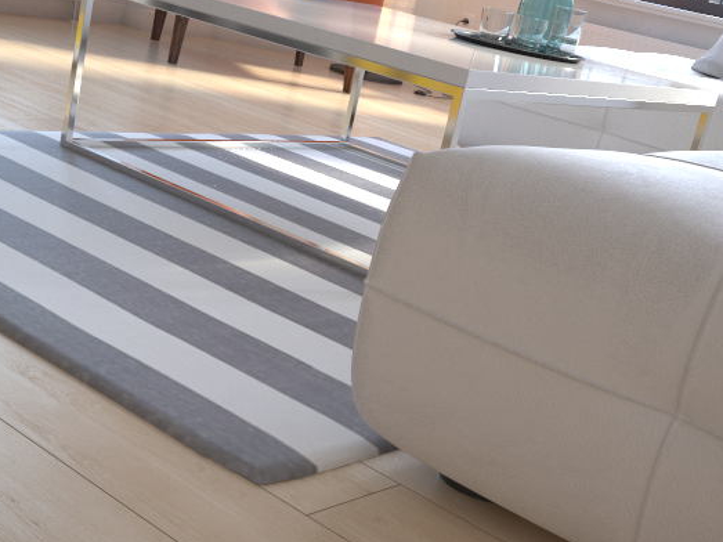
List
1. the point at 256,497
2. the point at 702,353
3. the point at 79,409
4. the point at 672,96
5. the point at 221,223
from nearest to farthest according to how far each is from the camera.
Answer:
the point at 702,353, the point at 256,497, the point at 79,409, the point at 221,223, the point at 672,96

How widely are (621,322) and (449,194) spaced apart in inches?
10.1

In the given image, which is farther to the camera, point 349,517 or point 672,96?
point 672,96

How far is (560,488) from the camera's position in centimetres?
136

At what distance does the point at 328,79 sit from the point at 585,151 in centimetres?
403

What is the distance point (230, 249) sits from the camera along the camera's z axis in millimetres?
2363

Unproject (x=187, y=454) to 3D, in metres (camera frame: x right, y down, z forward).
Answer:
(-0.21, 0.22, 1.47)

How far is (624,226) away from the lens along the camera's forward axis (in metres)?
1.32

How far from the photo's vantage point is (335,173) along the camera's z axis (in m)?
3.34

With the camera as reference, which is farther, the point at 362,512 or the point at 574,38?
the point at 574,38

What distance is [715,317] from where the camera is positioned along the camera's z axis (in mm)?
1244

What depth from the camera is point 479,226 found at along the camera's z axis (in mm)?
1395

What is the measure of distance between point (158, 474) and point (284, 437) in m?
0.21

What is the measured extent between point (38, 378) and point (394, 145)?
2.56 m

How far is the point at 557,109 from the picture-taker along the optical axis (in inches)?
147

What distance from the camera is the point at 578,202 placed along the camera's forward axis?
136 centimetres

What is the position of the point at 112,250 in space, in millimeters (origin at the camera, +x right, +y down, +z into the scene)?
(-447, -36, 2175)

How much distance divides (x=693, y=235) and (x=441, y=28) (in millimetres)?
2035

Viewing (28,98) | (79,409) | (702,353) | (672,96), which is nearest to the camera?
(702,353)

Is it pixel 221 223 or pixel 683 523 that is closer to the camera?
pixel 683 523

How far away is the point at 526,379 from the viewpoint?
136 centimetres

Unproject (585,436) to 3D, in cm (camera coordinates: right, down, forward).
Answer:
(24, 18, 133)

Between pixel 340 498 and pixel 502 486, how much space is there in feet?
0.63
